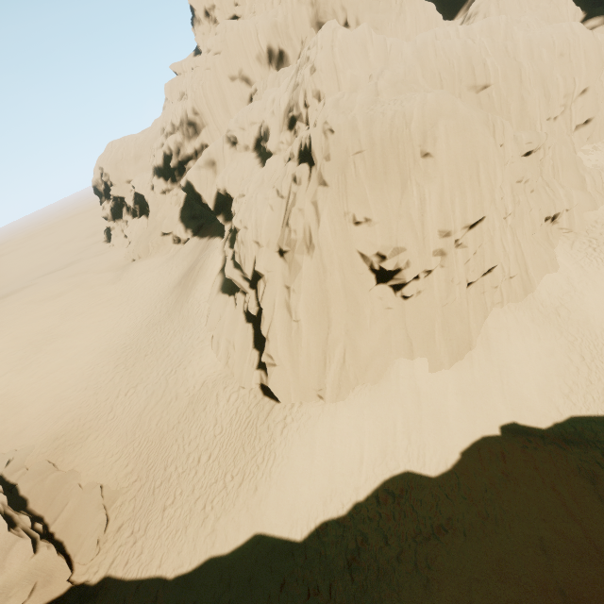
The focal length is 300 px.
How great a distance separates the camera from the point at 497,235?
47.4 ft

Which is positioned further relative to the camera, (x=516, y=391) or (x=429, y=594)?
(x=516, y=391)

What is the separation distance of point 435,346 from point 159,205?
138ft

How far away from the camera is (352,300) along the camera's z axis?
1396 cm

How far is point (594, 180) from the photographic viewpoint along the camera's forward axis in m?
22.2

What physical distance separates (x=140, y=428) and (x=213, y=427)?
15.6 feet

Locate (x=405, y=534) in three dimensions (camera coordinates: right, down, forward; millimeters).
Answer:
(3211, 7228, 9383)

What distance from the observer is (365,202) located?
44.0 ft

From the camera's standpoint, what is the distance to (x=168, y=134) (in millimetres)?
37656

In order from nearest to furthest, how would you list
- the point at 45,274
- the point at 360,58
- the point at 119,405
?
the point at 119,405
the point at 360,58
the point at 45,274

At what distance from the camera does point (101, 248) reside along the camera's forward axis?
62.1 meters

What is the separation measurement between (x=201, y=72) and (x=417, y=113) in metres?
31.2

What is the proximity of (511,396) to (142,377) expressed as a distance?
760 inches

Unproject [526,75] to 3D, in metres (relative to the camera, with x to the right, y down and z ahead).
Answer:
(16.54, -16.68, 22.28)

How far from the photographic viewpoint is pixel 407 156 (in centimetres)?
1331

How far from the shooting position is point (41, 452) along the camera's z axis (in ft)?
51.1

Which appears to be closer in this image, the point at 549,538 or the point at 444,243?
the point at 549,538

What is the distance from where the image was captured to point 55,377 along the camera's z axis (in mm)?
20219

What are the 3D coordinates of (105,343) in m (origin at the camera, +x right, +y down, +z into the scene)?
(-15.12, 3.15, 23.20)

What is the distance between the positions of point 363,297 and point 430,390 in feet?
15.9

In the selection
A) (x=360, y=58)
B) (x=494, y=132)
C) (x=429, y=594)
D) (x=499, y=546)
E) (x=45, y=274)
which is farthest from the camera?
(x=45, y=274)

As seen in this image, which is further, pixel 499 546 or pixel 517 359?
pixel 517 359

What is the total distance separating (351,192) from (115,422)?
17.1 m
